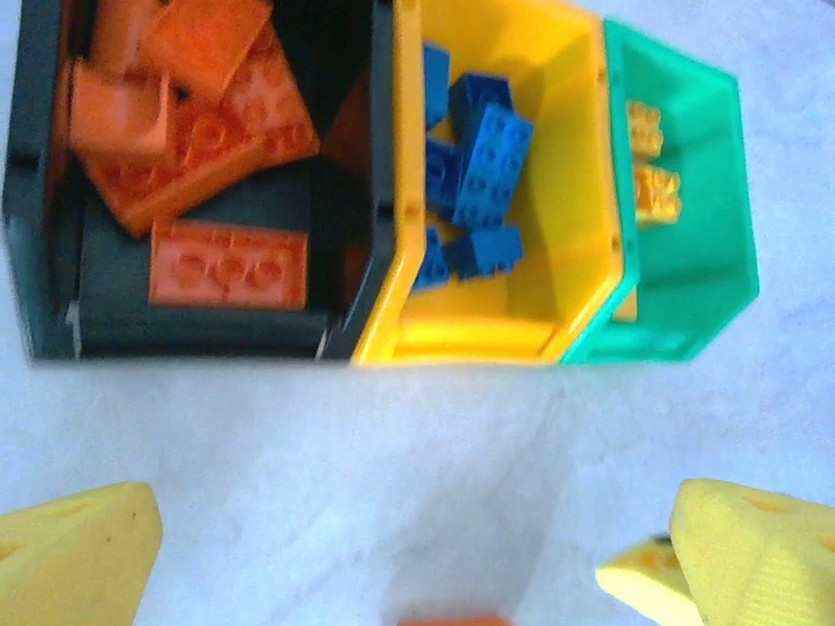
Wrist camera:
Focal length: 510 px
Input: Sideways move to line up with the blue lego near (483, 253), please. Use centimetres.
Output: right by 3.8 cm
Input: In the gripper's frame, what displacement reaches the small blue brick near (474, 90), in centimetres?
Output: right by 3.6 cm, then up by 6.0 cm, then forward by 24.7 cm
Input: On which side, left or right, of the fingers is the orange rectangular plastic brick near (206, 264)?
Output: left
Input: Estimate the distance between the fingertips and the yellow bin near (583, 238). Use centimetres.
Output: 19.8 cm
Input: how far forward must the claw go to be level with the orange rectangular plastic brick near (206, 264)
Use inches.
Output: 5.2 in
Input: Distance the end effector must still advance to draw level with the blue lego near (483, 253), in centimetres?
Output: 18.4 cm
